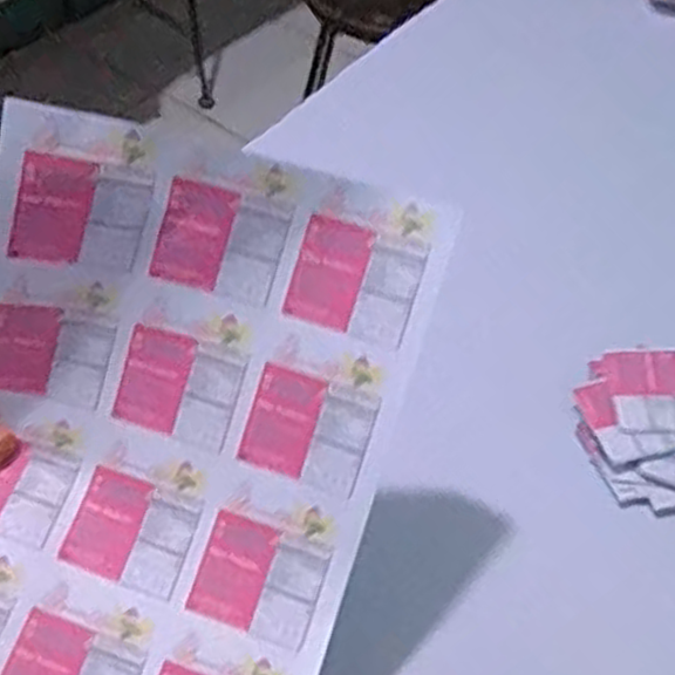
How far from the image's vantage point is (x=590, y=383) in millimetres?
586

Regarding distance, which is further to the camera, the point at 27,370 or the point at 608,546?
the point at 608,546

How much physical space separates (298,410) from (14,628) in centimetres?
16.5

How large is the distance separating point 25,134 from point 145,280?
0.09 meters

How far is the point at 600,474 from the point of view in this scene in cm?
56.2

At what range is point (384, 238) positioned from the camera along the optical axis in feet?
1.31

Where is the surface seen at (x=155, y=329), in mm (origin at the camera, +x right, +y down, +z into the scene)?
(-88, -4, 405)

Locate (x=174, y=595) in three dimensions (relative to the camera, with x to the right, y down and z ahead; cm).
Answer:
(-7.8, 12.3, 39.8)

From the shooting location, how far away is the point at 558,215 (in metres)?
0.63

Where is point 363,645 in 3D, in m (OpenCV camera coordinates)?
(0.014, 0.172, 0.477)

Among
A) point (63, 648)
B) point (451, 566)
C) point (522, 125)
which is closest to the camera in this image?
point (63, 648)

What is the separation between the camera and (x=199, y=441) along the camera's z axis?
413 millimetres

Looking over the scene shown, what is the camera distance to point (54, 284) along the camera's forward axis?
1.251ft

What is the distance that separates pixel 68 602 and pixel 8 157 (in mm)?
203

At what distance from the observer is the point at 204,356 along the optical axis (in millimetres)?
409

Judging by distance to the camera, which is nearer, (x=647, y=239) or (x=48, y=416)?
(x=48, y=416)

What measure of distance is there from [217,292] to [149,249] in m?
0.04

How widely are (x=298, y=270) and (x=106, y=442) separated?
128 mm

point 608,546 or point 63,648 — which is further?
point 608,546

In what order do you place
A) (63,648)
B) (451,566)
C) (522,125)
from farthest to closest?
(522,125)
(451,566)
(63,648)

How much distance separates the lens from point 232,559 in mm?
405

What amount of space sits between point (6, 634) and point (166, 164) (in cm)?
22.3

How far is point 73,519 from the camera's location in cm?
40.3
